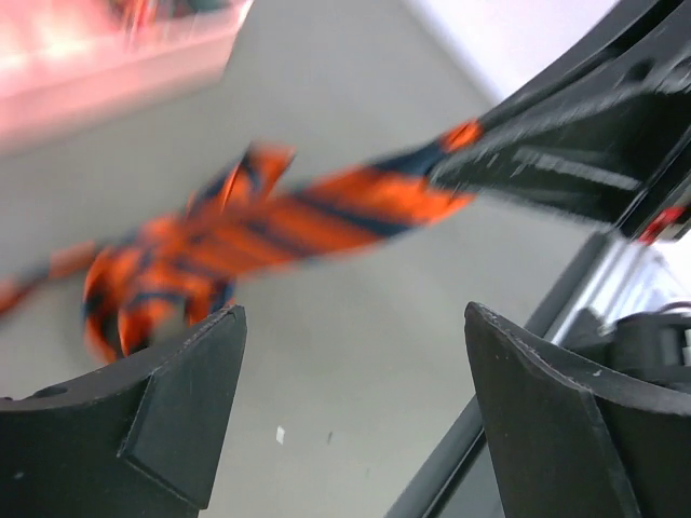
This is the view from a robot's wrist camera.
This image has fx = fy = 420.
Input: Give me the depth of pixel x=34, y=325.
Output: About 31.5 cm from the camera.
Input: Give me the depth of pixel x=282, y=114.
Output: About 47.4 cm from the camera.
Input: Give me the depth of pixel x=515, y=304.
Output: About 52.4 cm from the camera.
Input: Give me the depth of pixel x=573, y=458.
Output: About 7.4 cm from the camera.
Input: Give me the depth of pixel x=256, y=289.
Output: About 39.5 cm from the camera.
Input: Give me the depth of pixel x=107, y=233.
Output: About 35.8 cm from the camera.
